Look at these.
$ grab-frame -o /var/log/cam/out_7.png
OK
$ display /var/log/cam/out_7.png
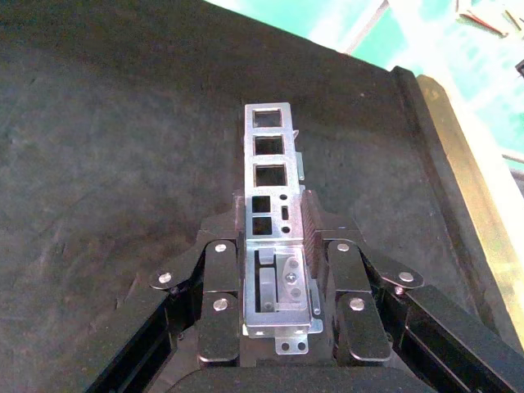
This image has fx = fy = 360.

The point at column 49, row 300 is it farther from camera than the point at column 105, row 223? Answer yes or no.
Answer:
no
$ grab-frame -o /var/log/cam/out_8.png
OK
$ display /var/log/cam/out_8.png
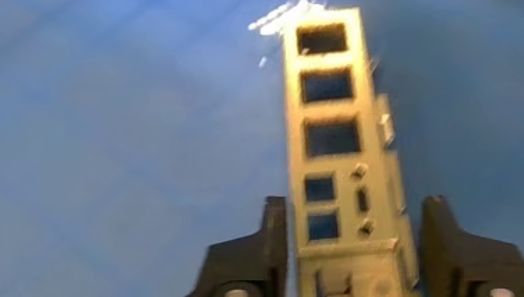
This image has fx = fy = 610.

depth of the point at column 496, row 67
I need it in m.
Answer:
~0.218 m
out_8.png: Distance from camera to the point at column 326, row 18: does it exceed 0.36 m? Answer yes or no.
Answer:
no
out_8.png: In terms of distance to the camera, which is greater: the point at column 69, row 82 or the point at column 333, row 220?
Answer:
the point at column 69, row 82
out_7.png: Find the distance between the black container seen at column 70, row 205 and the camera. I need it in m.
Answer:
~0.152 m
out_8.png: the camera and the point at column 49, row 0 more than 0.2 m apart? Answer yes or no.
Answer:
yes
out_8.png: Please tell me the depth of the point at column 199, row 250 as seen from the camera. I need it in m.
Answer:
~0.188 m
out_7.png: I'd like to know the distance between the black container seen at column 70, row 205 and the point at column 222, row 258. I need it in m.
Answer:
~0.084 m
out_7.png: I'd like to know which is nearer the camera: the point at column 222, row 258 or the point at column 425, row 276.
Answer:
the point at column 222, row 258
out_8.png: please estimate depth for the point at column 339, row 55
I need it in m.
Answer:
~0.192 m
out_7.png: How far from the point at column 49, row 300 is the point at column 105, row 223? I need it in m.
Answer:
~0.038 m
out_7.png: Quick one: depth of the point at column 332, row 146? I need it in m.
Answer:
~0.258 m
